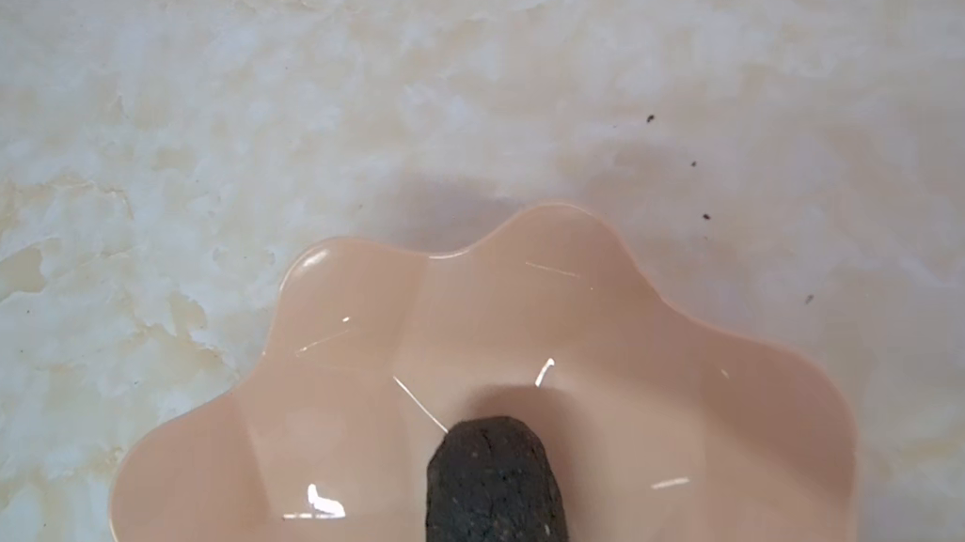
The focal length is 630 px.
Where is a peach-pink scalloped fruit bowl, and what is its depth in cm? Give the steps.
Location: (693, 426)
Endpoints: (111, 508), (854, 508)
Span in the image = 854 - 111 = 743 px
Real span ~ 23.5 cm
Depth = focal length * real span / span in the image = 630 * 23.5 / 743 = 19.9 cm
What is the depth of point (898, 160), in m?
0.274
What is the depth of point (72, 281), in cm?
34.1
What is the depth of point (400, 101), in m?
0.340
